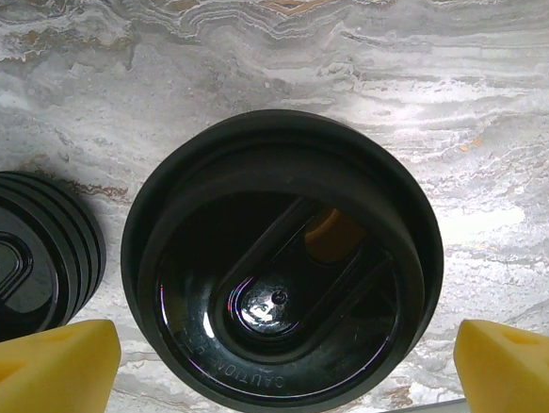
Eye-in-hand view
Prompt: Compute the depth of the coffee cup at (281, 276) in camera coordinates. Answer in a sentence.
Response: Seen from the camera, the coffee cup at (281, 276) lies at a depth of 10.5cm.

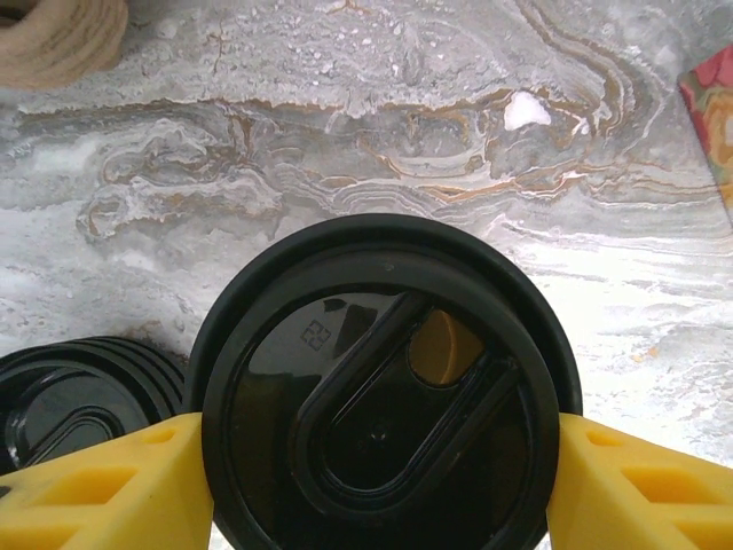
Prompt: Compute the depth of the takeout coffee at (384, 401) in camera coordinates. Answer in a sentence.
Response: Seen from the camera, the takeout coffee at (384, 401) lies at a depth of 9.4cm.

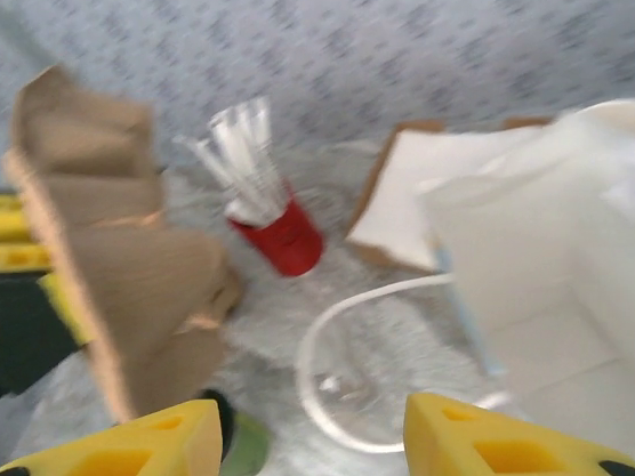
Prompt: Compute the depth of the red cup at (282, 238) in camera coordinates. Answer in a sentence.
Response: Seen from the camera, the red cup at (282, 238) lies at a depth of 58.1cm.

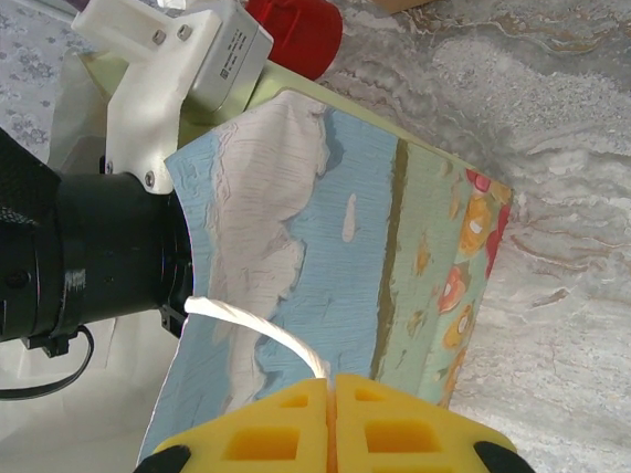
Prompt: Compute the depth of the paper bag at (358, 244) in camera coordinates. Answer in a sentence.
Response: Seen from the camera, the paper bag at (358, 244) lies at a depth of 18.3cm.

